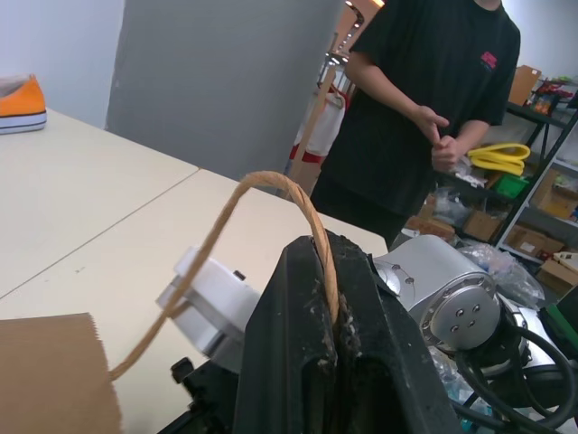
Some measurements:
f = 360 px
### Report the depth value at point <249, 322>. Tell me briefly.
About 6.9 cm.

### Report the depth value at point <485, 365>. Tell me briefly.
About 23.3 cm.

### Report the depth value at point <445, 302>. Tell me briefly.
About 20.3 cm.

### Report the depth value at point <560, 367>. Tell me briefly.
About 20.4 cm.

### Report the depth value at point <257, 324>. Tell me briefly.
About 6.7 cm.

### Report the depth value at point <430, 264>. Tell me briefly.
About 21.4 cm.

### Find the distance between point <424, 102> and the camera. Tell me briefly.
Maybe 95.2 cm.

